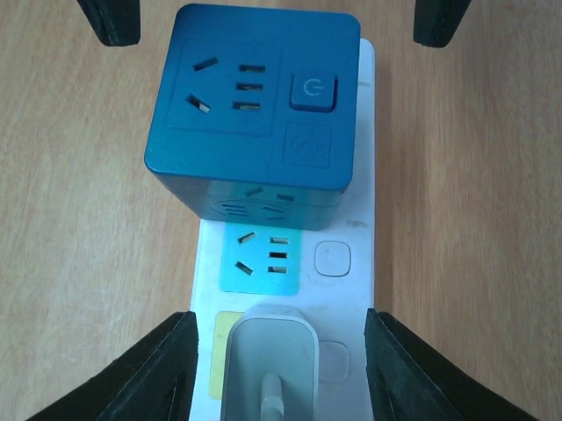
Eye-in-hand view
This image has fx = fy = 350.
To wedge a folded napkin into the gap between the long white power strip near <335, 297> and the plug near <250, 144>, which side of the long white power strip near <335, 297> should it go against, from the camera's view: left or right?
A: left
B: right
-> A: left
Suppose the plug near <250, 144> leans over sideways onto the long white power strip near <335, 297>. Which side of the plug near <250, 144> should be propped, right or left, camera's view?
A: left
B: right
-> B: right
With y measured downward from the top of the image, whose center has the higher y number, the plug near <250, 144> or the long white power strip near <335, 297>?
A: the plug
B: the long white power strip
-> B: the long white power strip
